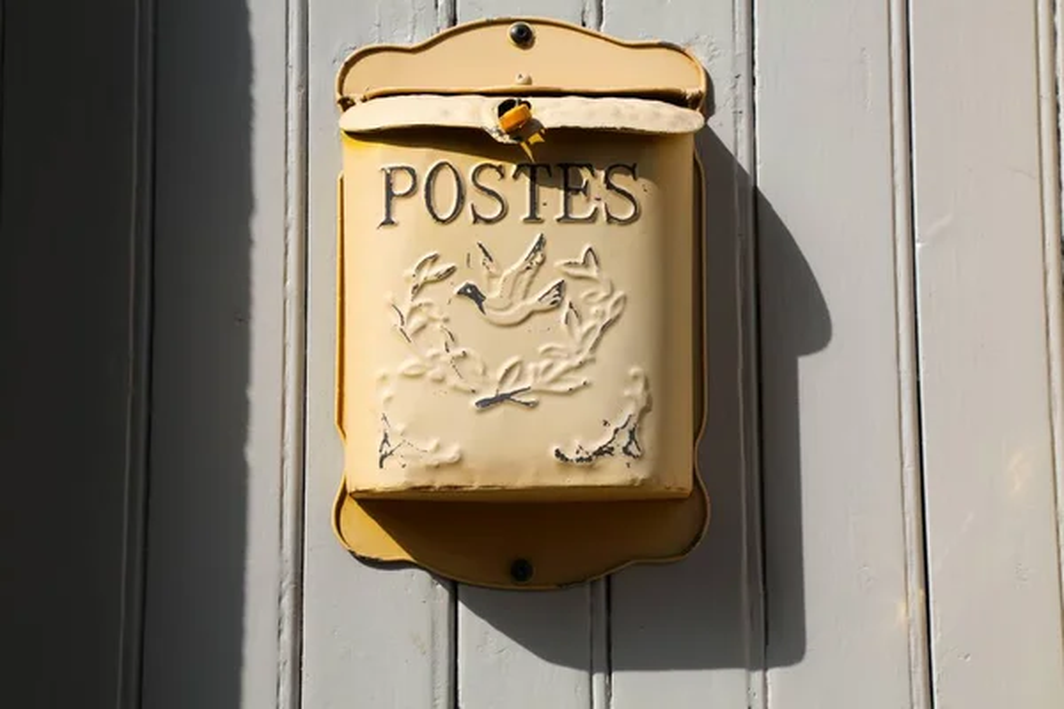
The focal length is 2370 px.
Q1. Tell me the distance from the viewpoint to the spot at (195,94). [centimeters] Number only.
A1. 166.9

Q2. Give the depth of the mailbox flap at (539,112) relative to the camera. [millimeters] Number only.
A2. 1551

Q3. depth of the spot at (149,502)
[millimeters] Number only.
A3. 1623

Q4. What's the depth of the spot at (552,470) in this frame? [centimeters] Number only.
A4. 152.6

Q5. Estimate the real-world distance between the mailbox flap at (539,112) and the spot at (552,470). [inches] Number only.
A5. 9.3

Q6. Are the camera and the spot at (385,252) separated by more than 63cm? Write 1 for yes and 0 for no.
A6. 1

